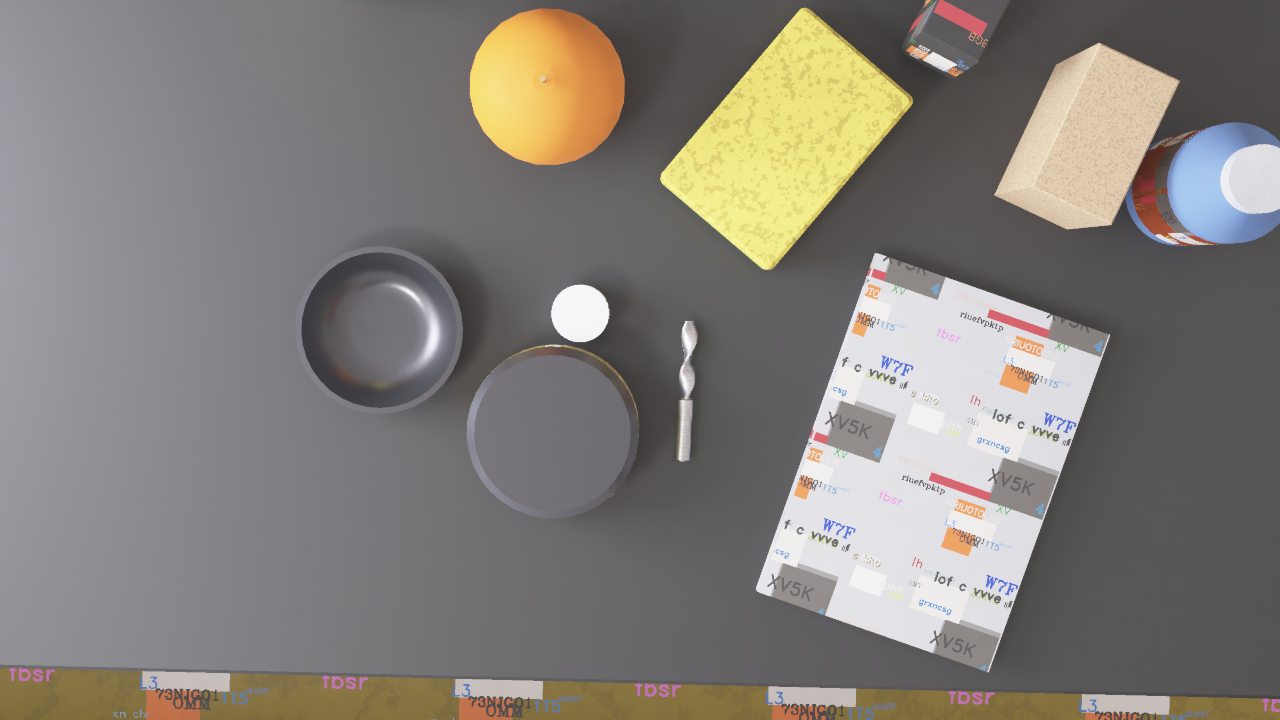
lens-to-box at 1087,138 distance - 92 centimeters.
3D distance between the cap at 580,313 and the bowl at 379,330 - 10 centimeters.
the sponge at 786,139 camera range - 99 centimeters.
the bowl at 379,330 camera depth - 102 centimeters.
Euclidean distance the box at 1087,138 to the sponge at 786,139 - 15 centimeters.
distance from camera to the surface at 1205,236 - 93 centimeters.
